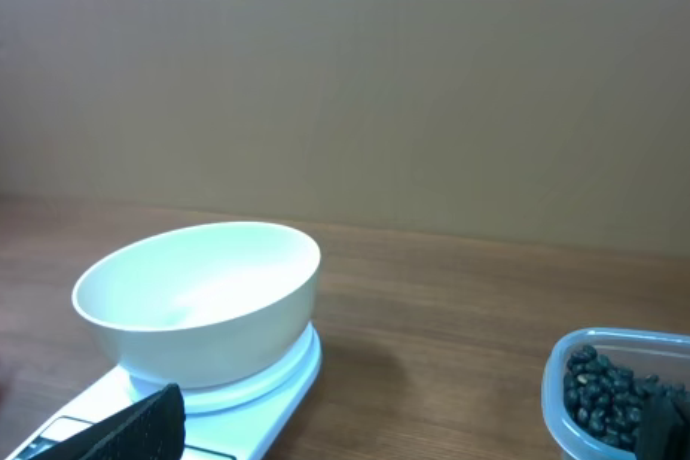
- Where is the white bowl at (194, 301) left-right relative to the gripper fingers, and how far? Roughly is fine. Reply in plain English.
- My estimate is 19 centimeters left.
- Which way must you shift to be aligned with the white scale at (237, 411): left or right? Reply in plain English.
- I'd say left.
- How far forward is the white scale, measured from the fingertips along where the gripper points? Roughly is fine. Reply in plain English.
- Around 17 centimeters to go.
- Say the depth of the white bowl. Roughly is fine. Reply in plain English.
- Close to 40 centimeters.
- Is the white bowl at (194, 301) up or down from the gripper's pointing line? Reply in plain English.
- In gripper coordinates, pointing straight at the white bowl at (194, 301) requires the gripper to move down.
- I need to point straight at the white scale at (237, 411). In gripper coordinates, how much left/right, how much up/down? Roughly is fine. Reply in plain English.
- It's 12 centimeters left and 17 centimeters down in the gripper's frame.
